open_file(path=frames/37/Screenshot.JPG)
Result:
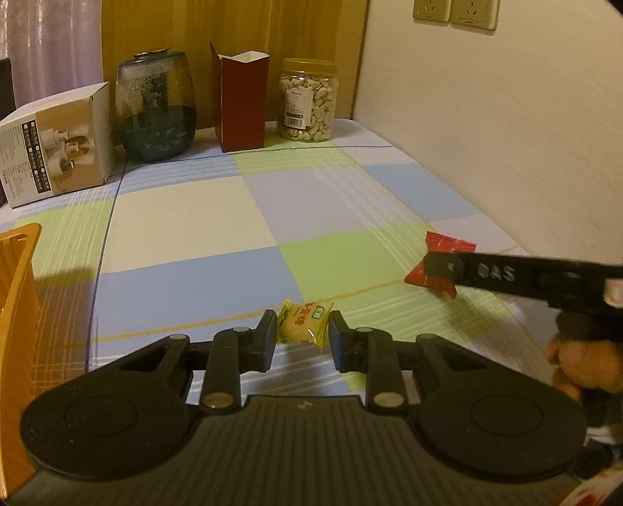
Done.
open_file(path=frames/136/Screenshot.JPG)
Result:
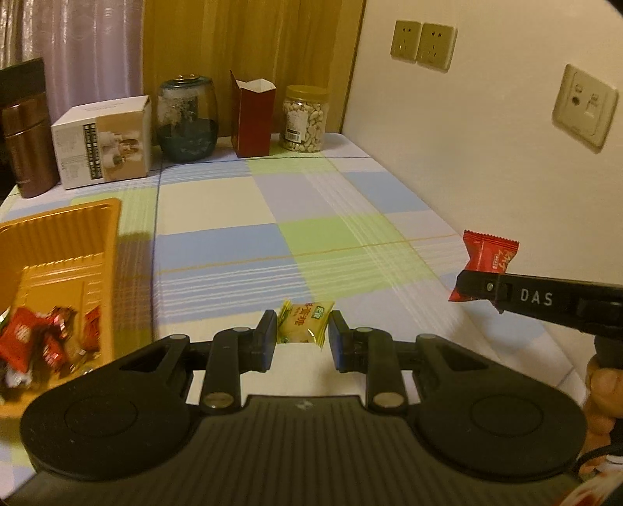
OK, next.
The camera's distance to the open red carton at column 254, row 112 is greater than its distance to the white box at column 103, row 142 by 11 centimeters.
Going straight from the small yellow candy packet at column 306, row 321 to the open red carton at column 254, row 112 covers 47 centimeters.
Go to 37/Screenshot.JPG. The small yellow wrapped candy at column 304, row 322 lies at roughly 15 centimeters from the camera.
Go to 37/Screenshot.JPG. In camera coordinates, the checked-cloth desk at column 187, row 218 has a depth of 29 centimeters.
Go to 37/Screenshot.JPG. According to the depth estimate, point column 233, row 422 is 5 centimeters from the camera.
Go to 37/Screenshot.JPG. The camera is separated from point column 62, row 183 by 30 centimeters.
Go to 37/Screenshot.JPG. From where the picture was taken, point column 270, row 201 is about 32 centimeters away.
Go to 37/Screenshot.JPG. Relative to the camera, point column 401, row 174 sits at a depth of 41 centimeters.
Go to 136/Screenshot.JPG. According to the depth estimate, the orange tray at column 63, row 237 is 28 centimeters from the camera.
